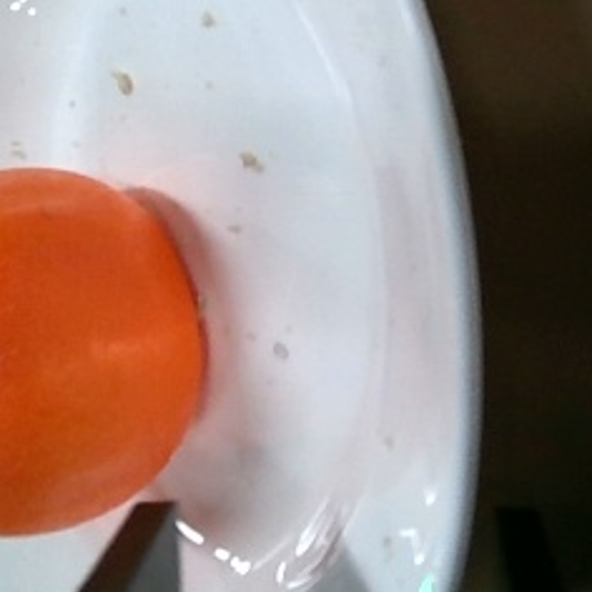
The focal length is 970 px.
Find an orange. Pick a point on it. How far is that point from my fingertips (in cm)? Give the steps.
Where the fingertips would meet: at (338, 558), depth ~ 16.4 cm
Orange: at (31, 352), depth ~ 17.7 cm
Forward = object depth - fingertip depth = 17.7 - 16.4 = 1.3 cm
Right of the fingertips ~ -5.7 cm
Down from the fingertips ~ -3.3 cm
Distance = sqrt(forward**2 + right**2 + down**2) = sqrt(1.3**2 + (-5.7)**2 + (-3.3)**2) = 6.7 cm
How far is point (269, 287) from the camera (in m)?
0.191
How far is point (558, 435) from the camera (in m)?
0.152
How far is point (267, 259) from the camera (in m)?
0.190
